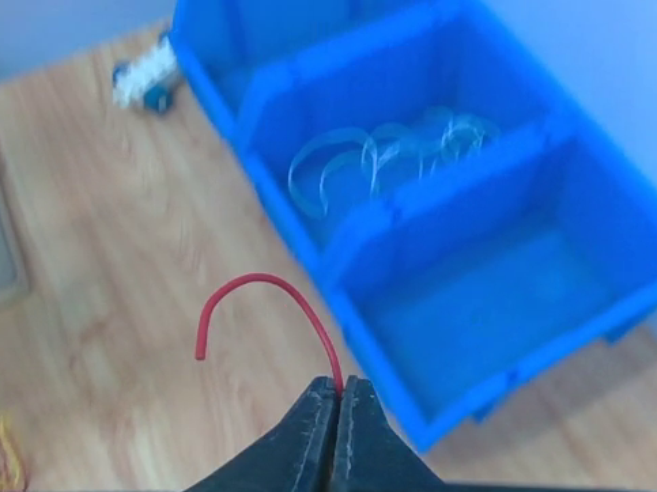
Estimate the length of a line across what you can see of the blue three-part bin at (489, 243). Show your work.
Real size ≈ 25.2 cm
Opposite edges: (284, 240), (550, 75)
Size in pixels = sqrt((550 - 284)^2 + (240 - 75)^2) = 313 px
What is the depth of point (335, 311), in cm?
45.1
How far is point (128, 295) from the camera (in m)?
0.517
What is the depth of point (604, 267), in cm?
49.4
